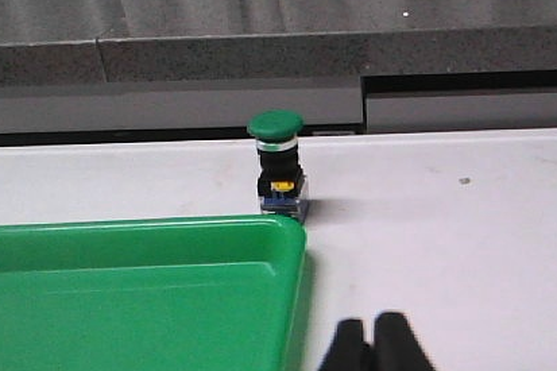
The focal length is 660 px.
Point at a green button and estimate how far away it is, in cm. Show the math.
Pixel: (277, 126)
Edge pixels: (248, 125), (302, 125)
Apparent size = 302 - 248 = 54 px
Actual size ≈ 3.6 cm
Distance from the camera = focal length * actual size / apparent size = 660 * 3.6 / 54 = 44.0 cm
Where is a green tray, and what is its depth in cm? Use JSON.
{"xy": [115, 352], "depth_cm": 37.3}
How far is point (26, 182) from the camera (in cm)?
56.6
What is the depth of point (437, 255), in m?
0.44
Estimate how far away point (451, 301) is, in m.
0.40
